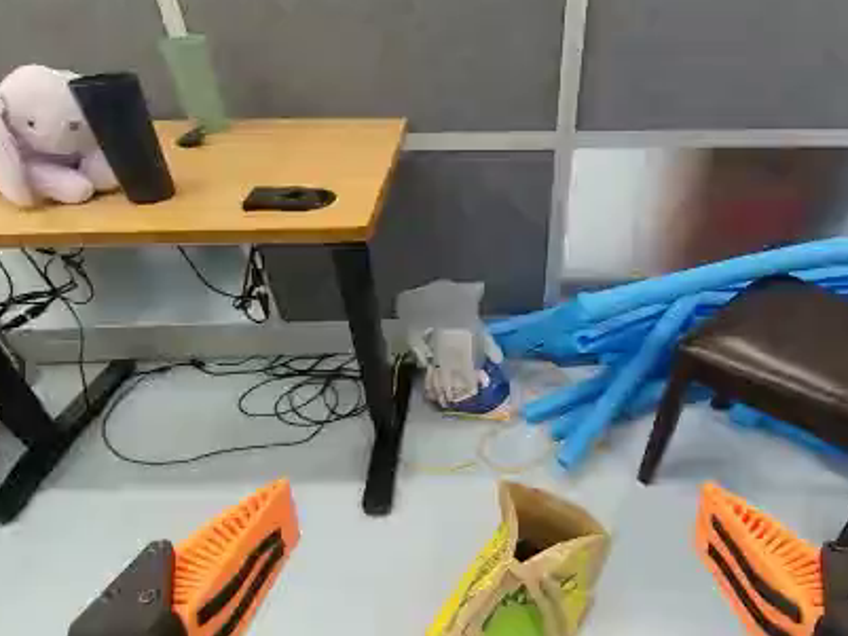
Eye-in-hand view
Prompt: Estimate the black cylindrical cup located at 111,100's real width, not how big it looks in the image. I need it in millimetres.
Response: 75 mm

Prompt: How far does the camera sit from the plush toy located at 26,146 in millimetres?
Response: 717 mm

